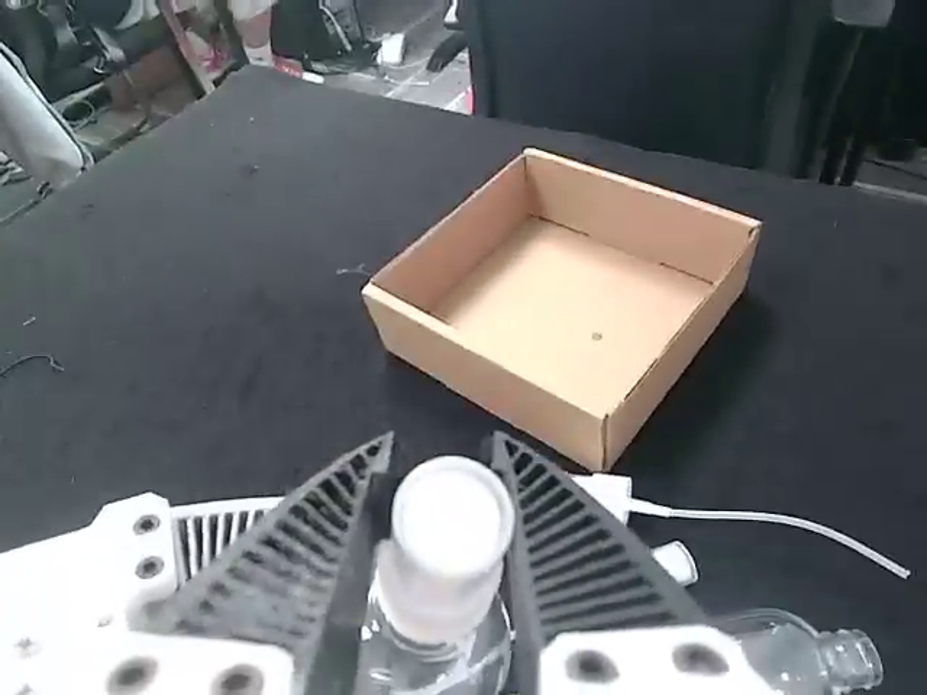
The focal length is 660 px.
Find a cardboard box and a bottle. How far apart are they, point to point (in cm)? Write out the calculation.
Cardboard box: pixel (565, 296), depth ≈ 37.0 cm
Bottle: pixel (432, 563), depth ≈ 10.9 cm
Offset across the image ≈ 9.1 cm
Depth offset = 37.0 − 10.9 = 26.1 cm
Total distance = √(offset across the image² + depth offset²) = √(9.1² + 26.1²) = 27.6 cm
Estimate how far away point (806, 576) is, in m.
0.266
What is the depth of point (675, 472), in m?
0.302
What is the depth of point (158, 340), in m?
0.411
